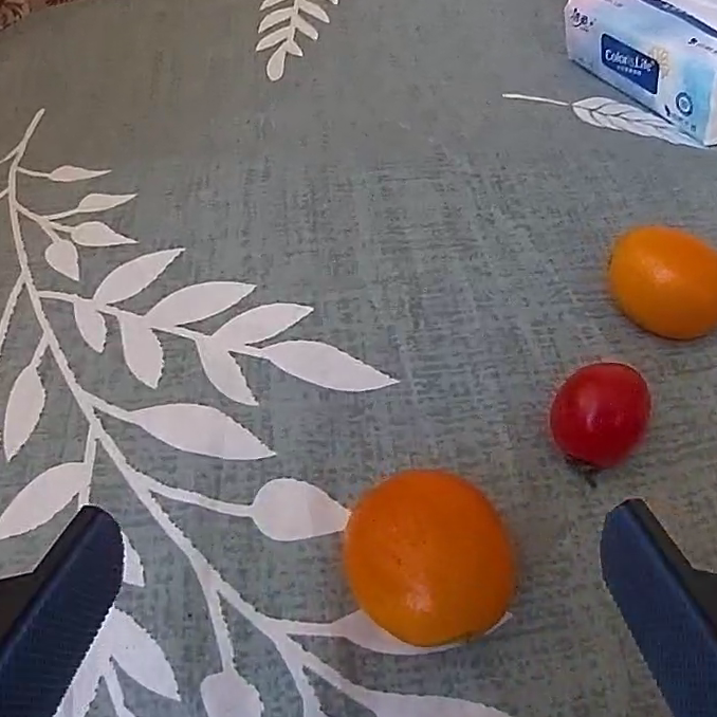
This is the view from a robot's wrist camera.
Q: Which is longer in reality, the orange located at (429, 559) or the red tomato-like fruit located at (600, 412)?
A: the orange
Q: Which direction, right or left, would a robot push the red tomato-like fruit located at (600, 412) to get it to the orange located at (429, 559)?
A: left
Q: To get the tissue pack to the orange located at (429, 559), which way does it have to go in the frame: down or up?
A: down
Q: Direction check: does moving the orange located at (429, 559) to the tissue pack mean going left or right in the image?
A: right
